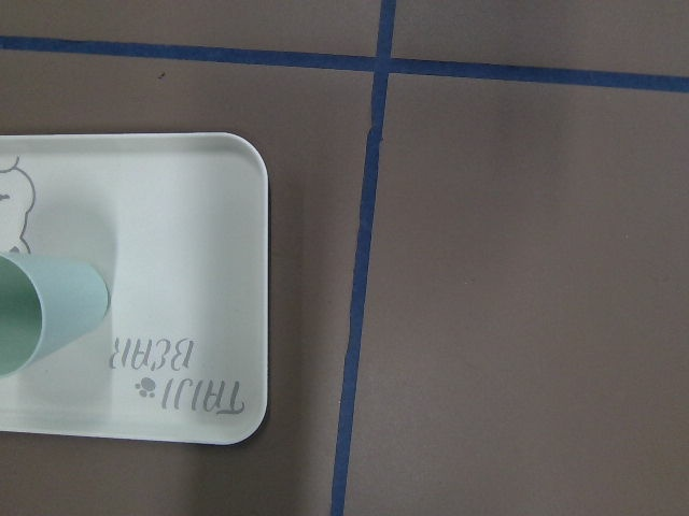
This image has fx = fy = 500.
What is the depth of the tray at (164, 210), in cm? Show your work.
Actual span ≈ 22.6 cm
Edge pixels: (134, 134), (134, 438)
Span in the image = 438 − 134 = 304 px
Depth = focal length × actual span / span in the image = 500 × 22.6 / 304 = 37.2 cm
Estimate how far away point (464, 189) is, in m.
0.346
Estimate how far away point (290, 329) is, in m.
0.362
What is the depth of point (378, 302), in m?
0.356
